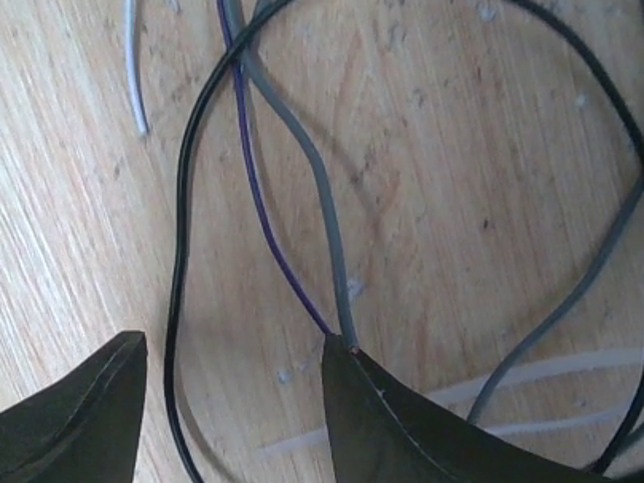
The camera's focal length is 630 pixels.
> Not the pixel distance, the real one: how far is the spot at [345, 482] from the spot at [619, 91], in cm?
12.2 cm.
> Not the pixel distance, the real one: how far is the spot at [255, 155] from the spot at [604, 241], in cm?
9.5 cm.
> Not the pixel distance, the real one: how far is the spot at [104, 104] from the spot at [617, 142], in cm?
13.2 cm.
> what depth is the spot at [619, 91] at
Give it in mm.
171 mm.
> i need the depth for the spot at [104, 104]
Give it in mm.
151 mm.
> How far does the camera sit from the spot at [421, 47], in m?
0.161 m.
